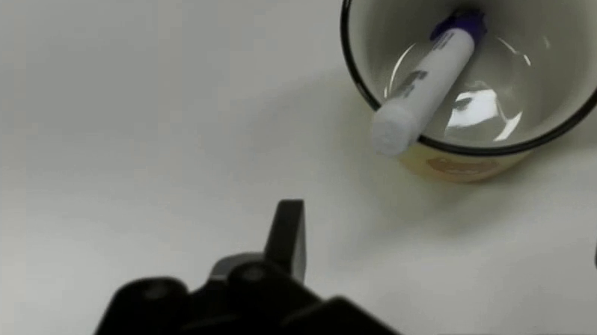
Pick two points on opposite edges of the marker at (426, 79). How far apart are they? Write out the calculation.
Real span: about 1.5 cm
Edges: (413, 70), (447, 93)
Apparent span = sqrt((447 - 413)^2 + (93 - 70)^2) = 41 px
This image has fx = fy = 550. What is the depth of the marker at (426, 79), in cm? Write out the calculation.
Distance from the camera = focal length * real span / apparent span = 550 * 1.5 / 41 = 20.1 cm
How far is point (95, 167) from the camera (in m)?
0.286
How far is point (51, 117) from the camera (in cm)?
29.4
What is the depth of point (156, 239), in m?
0.274
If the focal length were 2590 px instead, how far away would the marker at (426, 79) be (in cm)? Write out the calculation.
Distance from the camera = focal length * real span / apparent span = 2590 * 1.5 / 41 = 94.8 cm
